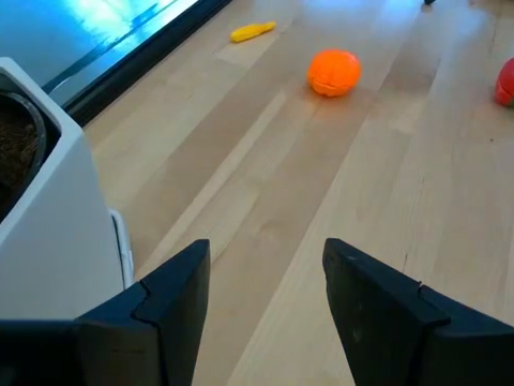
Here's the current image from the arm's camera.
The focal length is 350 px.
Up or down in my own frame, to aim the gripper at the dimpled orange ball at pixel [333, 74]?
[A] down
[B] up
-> B
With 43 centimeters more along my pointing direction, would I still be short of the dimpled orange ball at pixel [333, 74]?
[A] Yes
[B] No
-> B
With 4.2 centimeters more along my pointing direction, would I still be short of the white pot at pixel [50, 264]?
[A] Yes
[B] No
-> B
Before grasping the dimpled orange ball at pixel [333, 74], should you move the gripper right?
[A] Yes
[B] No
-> A
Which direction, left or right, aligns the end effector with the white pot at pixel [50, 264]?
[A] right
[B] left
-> B
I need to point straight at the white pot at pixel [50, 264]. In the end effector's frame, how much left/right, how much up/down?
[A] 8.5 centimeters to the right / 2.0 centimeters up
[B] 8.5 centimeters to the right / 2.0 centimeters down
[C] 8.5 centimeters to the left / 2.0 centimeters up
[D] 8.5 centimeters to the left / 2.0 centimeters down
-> D
